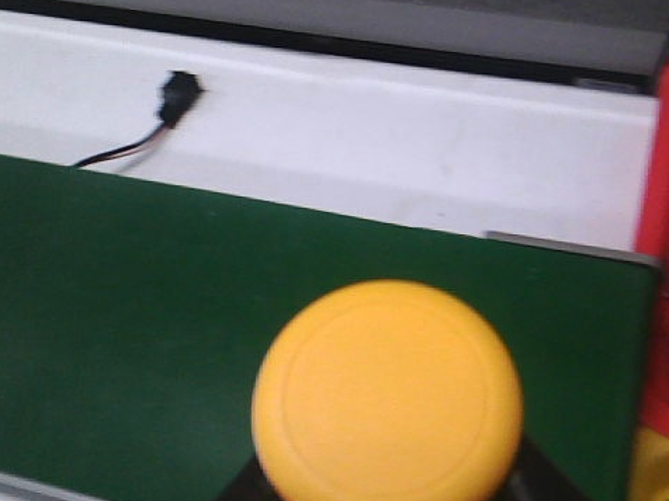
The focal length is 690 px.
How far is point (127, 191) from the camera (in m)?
0.346
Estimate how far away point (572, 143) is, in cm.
42.7
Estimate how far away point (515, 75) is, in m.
0.463
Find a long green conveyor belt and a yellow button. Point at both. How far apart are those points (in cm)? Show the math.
Long green conveyor belt: at (113, 308), depth: about 31.3 cm
Yellow button: at (387, 409), depth: about 8.5 cm
Offset in the image plane: about 12.3 cm
Depth offset = 31.3 - 8.5 = 22.8 cm
Distance = sqrt(offset in the image plane^2 + depth offset^2) = sqrt(12.3^2 + 22.8^2) = 25.9 cm
